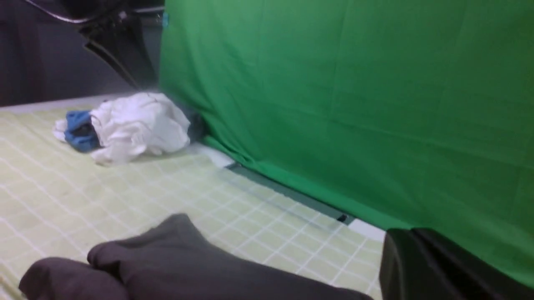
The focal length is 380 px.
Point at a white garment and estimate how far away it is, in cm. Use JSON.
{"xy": [137, 127], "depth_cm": 77.1}
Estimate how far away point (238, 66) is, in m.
0.850
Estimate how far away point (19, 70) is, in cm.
105.4
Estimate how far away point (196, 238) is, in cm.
56.2
